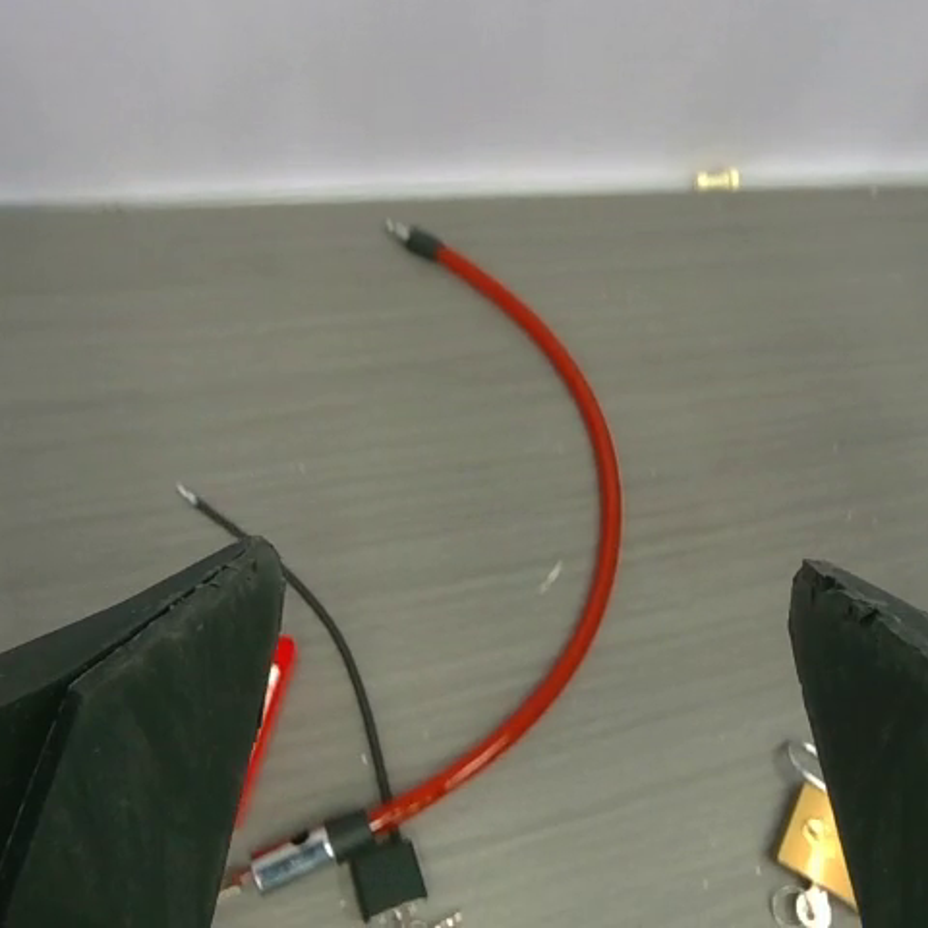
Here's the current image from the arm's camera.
Should the end effector go left or right so it's aligned with the brass padlock located at (811, 841)? Answer in a sentence.
Horizontally, the brass padlock located at (811, 841) is offset from the gripper to the right.

How far in front of the tool tip does the brass padlock located at (811, 841) sit along the gripper's axis, ignoring sideways offset? Answer in a sentence.
To be level with the brass padlock located at (811, 841), the gripper must still advance 6.6cm.

